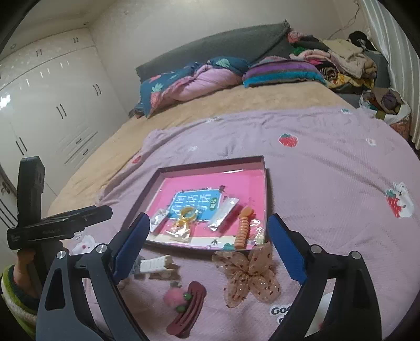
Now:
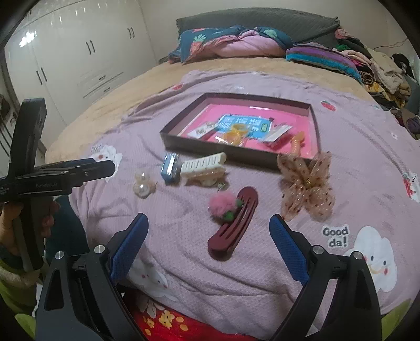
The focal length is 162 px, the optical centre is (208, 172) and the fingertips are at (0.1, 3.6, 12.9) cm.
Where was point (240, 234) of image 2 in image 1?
[193, 320]
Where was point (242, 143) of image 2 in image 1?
[190, 232]
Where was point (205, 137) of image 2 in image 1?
[158, 229]
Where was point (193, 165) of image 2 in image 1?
[148, 265]
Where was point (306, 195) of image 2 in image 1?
[249, 284]
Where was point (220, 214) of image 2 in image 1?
[174, 306]
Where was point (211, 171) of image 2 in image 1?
[162, 271]
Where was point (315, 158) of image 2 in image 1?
[254, 248]
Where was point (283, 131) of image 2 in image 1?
[230, 208]
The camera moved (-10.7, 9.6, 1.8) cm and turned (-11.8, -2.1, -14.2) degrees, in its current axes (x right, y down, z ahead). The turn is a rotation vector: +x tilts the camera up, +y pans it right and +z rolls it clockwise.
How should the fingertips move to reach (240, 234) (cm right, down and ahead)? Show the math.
In image 1: (193, 320)
Lens distortion: too large to triangulate
Estimated depth ~ 19.3 cm
Right of the camera ~ 4.1 cm
Down from the camera ~ 8.0 cm
Offset = (right, down, depth) - fingertips = (4.1, 8.0, 19.3) - (0.1, 3.6, 12.9) = (4.0, 4.4, 6.4) cm
Between the fingers? no
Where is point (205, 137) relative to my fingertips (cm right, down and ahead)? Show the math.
In image 1: (158, 229)
Lens distortion: too large to triangulate
Estimated depth ~ 32.5 cm
Right of the camera = (x - centre x) * depth / focal length = (205 - 208) * 32.5 / 162 = -0.6 cm
Down from the camera = (y - centre y) * depth / focal length = (137 - 172) * 32.5 / 162 = -7.0 cm
Offset = (right, down, depth) - fingertips = (-0.6, -7.0, 32.5) - (0.1, 3.6, 12.9) = (-0.7, -10.6, 19.6) cm
Between the fingers? no
